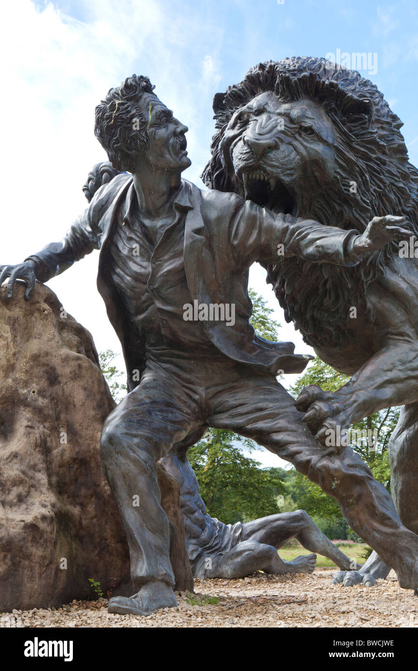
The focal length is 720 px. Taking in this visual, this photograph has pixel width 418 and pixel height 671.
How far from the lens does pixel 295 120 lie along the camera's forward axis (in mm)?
4734

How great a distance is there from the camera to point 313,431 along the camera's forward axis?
4.38 meters

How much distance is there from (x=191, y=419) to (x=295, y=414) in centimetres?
67

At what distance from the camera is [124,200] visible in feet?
16.0

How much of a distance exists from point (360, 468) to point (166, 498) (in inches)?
49.0

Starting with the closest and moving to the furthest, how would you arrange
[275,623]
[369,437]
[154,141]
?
1. [275,623]
2. [154,141]
3. [369,437]

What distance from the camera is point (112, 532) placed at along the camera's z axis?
14.4ft

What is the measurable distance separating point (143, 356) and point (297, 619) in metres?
1.97

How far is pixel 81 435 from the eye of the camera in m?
4.50

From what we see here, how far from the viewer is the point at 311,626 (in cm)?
367

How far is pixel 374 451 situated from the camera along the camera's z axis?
1366 cm

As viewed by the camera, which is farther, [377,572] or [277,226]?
[377,572]

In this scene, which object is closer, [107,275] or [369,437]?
[107,275]

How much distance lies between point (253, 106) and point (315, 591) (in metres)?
3.66

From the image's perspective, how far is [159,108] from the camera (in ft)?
14.9

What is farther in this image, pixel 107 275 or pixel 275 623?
pixel 107 275

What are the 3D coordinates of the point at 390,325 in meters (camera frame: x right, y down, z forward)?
(1.23, -0.07, 4.87)

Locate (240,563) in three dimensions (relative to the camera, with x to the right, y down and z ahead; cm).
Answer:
(27, 195, 617)

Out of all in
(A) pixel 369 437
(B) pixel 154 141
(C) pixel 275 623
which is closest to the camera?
(C) pixel 275 623

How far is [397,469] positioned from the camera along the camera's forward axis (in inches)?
224

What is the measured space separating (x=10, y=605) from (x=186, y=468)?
2795 millimetres

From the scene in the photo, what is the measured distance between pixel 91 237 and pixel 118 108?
1.06 meters

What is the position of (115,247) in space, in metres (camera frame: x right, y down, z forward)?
(-0.62, -0.58, 4.79)
